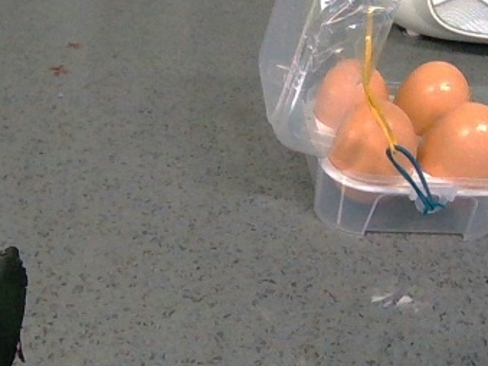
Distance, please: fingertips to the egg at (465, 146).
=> ~197 mm
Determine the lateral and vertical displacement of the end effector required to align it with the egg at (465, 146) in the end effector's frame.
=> right 110 mm, down 61 mm
